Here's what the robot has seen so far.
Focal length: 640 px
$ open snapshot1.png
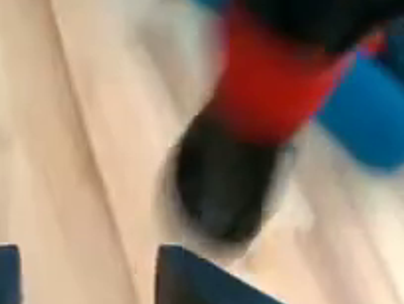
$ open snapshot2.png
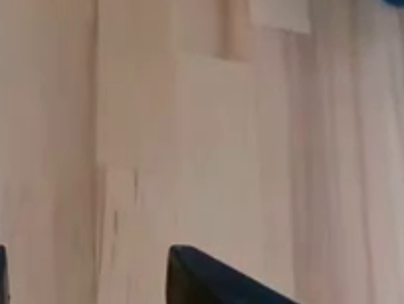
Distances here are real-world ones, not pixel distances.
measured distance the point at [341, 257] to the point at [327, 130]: 7cm
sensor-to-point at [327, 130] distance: 38cm
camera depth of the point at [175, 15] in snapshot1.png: 50cm
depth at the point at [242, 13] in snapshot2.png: 37cm
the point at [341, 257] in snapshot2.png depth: 37cm
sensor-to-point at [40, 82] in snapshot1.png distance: 41cm
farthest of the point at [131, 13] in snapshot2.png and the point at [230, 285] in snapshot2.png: the point at [131, 13] in snapshot2.png
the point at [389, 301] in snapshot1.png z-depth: 42cm
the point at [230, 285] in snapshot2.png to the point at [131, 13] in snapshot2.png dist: 25cm
